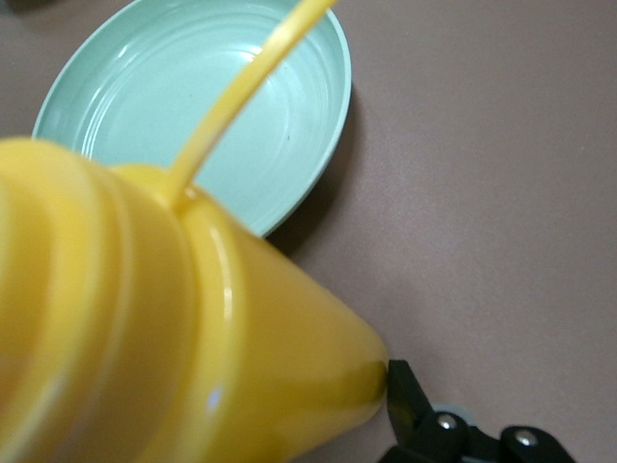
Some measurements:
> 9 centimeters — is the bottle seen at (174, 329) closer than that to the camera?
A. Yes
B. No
A
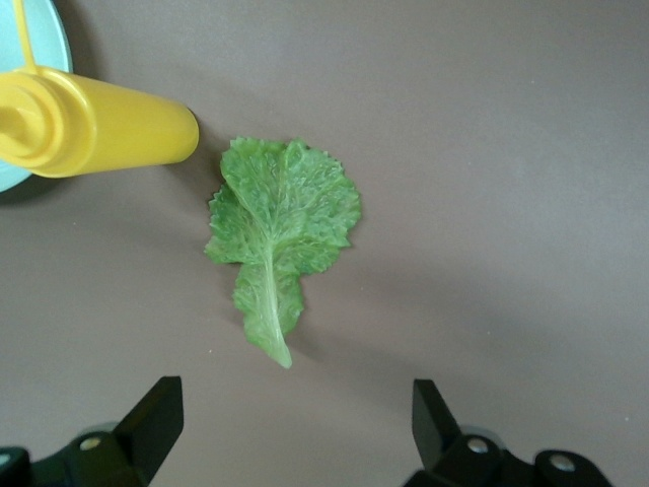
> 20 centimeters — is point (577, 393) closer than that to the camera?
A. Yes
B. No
B
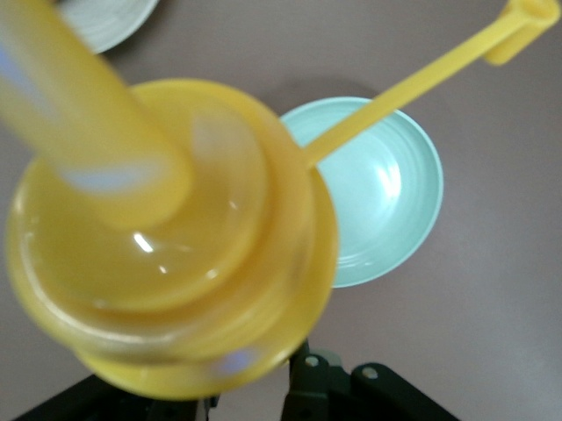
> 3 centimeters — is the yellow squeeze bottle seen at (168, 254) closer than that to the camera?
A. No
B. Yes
A
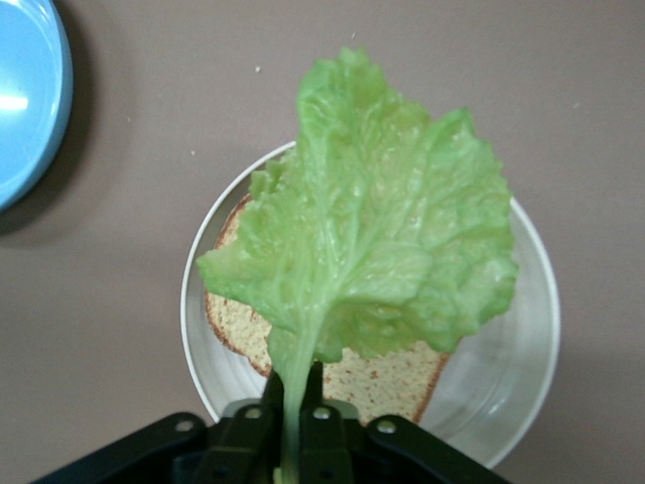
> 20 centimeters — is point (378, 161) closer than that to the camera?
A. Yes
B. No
A
